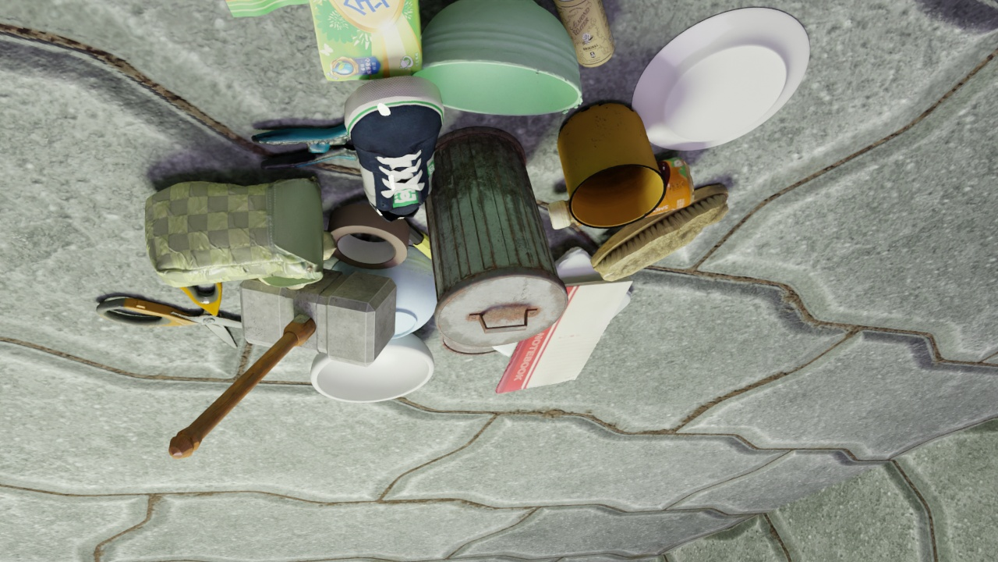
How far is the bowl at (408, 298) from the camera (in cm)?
92.3
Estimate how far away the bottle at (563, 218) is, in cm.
84.0
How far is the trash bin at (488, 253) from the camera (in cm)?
73.8
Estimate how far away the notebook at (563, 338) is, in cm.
102.1
